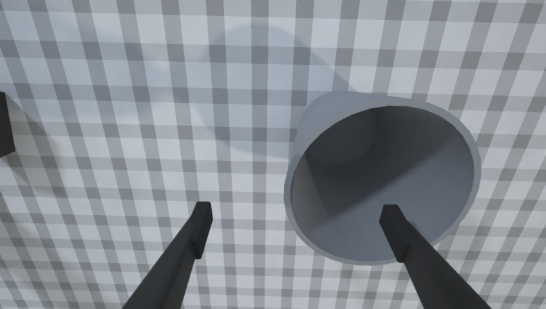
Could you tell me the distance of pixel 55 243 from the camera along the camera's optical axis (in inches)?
10.14

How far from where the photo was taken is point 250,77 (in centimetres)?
19.1

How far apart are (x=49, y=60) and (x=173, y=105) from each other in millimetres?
91

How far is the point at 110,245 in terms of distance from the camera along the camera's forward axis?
0.258m

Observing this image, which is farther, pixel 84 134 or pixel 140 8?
pixel 84 134

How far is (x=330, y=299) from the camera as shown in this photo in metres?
0.283

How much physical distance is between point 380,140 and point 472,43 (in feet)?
0.289

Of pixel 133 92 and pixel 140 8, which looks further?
pixel 133 92

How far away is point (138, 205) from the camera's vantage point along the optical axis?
0.781ft

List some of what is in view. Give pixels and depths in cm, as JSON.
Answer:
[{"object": "cup", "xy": [377, 173], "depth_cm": 18.6}]

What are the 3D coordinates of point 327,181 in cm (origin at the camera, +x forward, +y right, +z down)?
(19.3, 4.0, 2.0)

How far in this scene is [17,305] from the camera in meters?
0.295

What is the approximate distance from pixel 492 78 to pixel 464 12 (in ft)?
0.173

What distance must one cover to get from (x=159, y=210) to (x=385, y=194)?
0.631 feet

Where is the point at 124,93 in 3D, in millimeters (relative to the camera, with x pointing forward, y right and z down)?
(198, -112, -46)

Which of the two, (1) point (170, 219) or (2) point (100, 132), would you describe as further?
(1) point (170, 219)

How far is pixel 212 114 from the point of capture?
203mm

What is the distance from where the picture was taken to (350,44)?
0.181 meters
